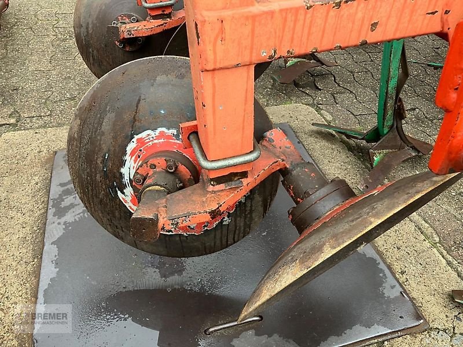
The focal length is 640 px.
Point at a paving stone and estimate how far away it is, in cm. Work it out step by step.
Position in the image: (352, 104)
Opposite edges: (334, 95), (370, 113)
Span in pixels = sqrt((370 - 334)^2 + (113 - 95)^2) = 40 px
Real span ≈ 14.9 cm
Distance = focal length * real span / span in pixels = 640 * 14.9 / 40 = 238.4 cm
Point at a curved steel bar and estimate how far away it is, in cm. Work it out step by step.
Position in the image: (221, 161)
Opposite edges: (194, 152), (257, 158)
Span in pixels = sqrt((257 - 194)^2 + (158 - 152)^2) = 63 px
Real span ≈ 12.7 cm
Distance = focal length * real span / span in pixels = 640 * 12.7 / 63 = 129.0 cm
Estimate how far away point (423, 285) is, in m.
1.647
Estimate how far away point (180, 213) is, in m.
1.311
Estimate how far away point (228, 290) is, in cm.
161.9
